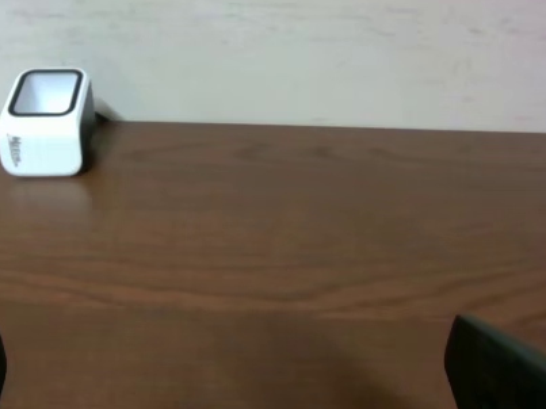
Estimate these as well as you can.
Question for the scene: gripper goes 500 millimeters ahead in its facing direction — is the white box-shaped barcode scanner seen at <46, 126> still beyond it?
no

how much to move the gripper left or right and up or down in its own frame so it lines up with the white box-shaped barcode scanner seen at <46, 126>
left: 0.178 meters, down: 0.045 meters

